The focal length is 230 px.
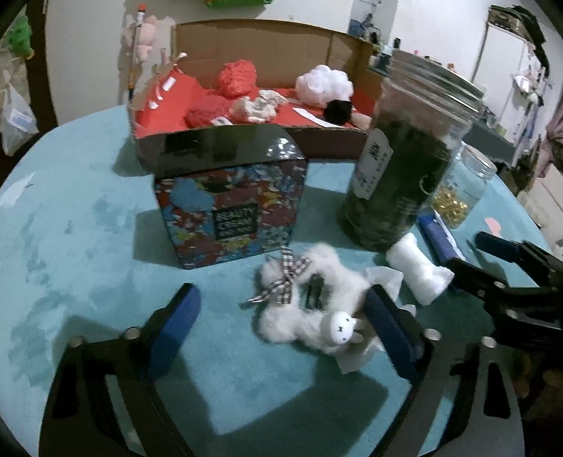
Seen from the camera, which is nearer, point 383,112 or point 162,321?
point 162,321

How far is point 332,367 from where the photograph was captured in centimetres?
9.7

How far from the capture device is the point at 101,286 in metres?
0.103

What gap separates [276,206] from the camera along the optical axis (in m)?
0.111

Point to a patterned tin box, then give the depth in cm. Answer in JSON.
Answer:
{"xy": [231, 210], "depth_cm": 10.2}

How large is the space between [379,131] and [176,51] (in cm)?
36.2

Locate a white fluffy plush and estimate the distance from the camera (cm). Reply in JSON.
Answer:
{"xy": [312, 302], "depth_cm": 10.7}

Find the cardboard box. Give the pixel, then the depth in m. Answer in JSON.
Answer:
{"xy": [246, 137], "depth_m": 0.101}

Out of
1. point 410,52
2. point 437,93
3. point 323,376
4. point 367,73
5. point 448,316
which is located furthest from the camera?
point 410,52

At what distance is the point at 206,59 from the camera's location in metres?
0.291

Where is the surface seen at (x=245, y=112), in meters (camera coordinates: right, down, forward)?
(-0.040, -0.130, 0.226)

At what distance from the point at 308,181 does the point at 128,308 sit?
0.544ft

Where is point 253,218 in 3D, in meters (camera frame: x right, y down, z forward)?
(-0.014, -0.005, 0.112)

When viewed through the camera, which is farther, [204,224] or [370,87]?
[370,87]

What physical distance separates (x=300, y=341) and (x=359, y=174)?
0.334 feet

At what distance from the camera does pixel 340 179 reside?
20.1cm

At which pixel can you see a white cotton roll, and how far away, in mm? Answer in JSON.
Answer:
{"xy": [418, 271], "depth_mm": 122}

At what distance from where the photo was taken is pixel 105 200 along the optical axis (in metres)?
0.147

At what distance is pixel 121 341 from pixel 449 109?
16.6 cm

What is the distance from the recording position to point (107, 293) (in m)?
0.102

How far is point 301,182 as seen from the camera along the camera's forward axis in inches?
4.12
